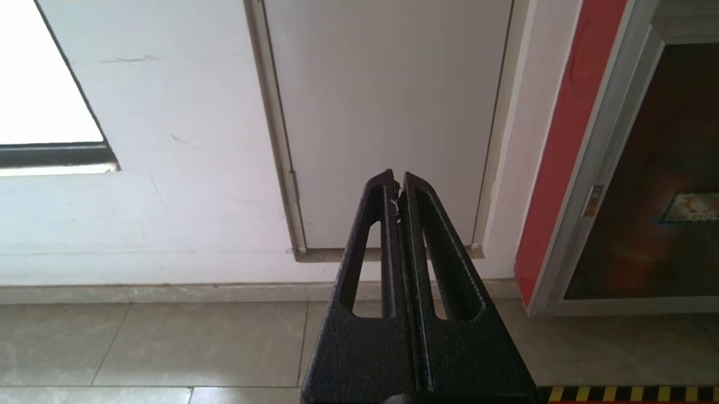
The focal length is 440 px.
**Question:** Work out how far the spot at [657, 266] is from the camera's viewpoint.
A: 71.3 inches
B: 41.2 inches
**Answer:** B

**Question:** Which is farther from the spot the photo was taken from, the spot at [370, 29] or the spot at [422, 124]?
A: the spot at [370, 29]
B: the spot at [422, 124]
**Answer:** B

**Question:** Camera-to-spot at [459, 179] range?
A: 45.6 inches
B: 15.7 inches
C: 26.8 inches
D: 77.7 inches
**Answer:** A

**Question:** Please estimate how far the spot at [422, 124] lies from the spot at [370, 29].
A: 18.1 inches
B: 10.2 inches
**Answer:** B

